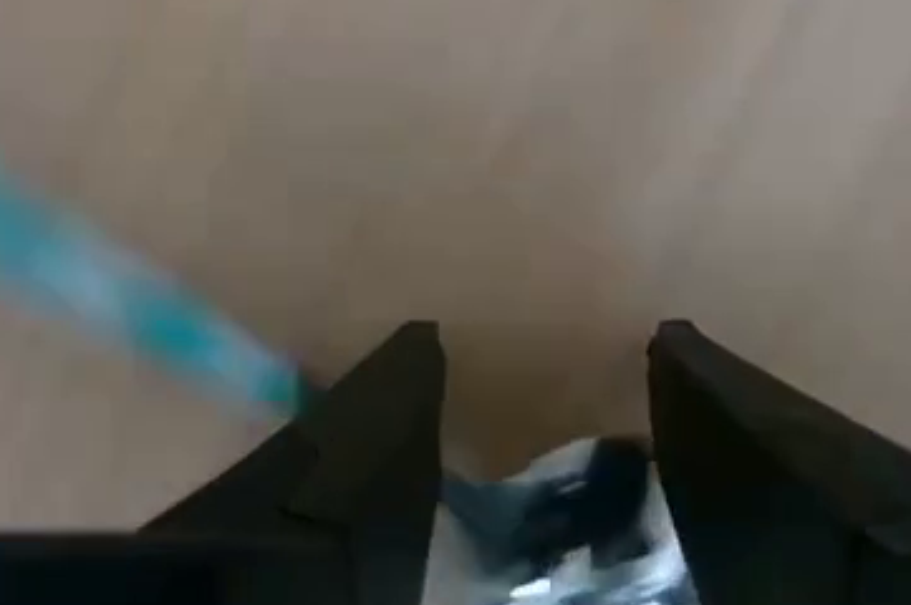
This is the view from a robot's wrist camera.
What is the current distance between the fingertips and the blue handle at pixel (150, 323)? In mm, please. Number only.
49
